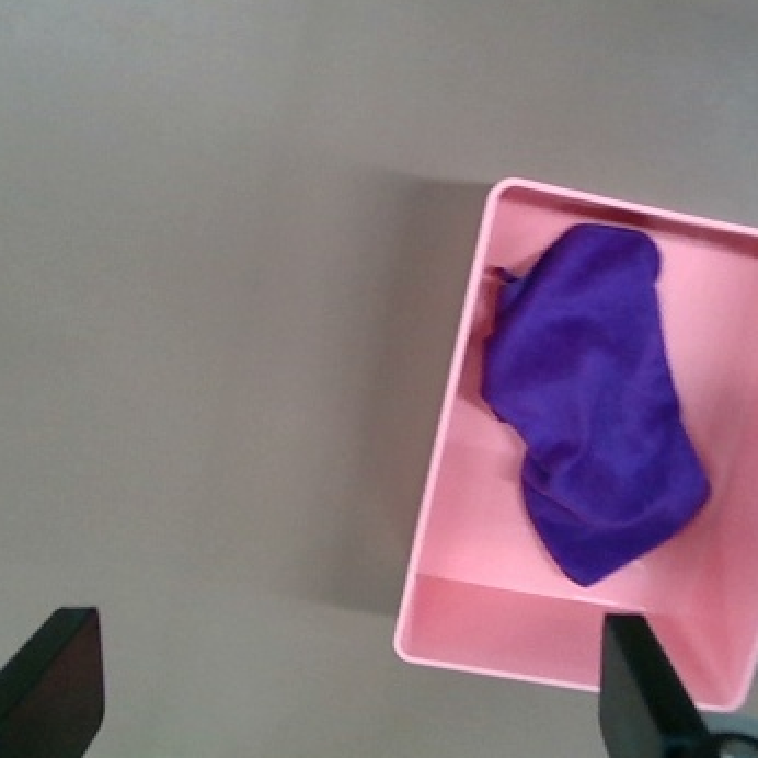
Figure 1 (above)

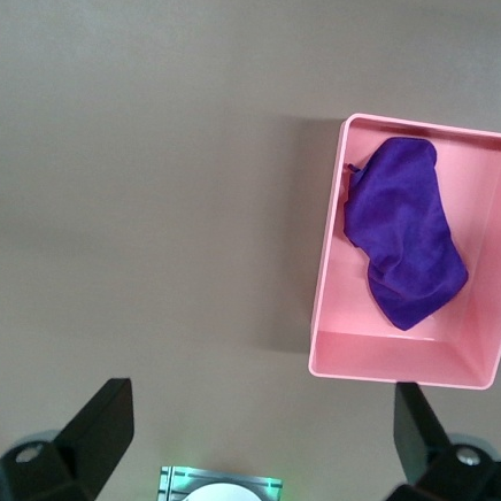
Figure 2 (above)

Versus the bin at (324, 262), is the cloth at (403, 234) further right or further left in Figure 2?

right

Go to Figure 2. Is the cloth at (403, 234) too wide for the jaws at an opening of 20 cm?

no

